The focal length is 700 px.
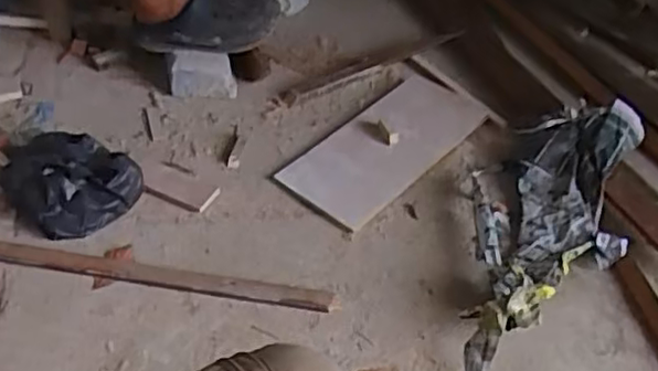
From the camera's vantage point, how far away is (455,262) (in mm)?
1074

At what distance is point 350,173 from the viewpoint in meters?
1.184

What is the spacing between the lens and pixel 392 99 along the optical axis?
1345mm

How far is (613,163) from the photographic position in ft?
3.879

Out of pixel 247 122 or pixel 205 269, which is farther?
pixel 247 122

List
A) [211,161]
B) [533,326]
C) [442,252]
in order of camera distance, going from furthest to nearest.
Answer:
1. [211,161]
2. [442,252]
3. [533,326]

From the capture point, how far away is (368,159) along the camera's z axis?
121.4cm

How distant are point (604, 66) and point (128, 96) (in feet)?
3.196

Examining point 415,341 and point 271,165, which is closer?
point 415,341

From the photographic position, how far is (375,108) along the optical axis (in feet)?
4.350

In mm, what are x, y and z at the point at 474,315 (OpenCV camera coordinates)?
(200, 179, 964)

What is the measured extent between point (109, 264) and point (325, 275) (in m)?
0.313

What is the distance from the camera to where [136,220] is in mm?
1086

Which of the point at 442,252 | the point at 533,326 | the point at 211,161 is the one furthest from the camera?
the point at 211,161

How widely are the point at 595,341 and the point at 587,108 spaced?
0.458m

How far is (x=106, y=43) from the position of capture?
4.661 ft

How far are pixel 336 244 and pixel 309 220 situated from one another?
0.068 metres

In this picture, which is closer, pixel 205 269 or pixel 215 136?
pixel 205 269

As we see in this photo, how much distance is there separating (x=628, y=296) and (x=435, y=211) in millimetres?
319

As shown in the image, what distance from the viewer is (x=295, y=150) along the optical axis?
4.116ft

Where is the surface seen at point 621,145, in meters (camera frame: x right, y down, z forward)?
(0.501, -0.069, 1.198)

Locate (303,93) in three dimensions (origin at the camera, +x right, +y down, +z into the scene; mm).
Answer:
(-50, -176, 1337)

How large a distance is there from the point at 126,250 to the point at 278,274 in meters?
0.230
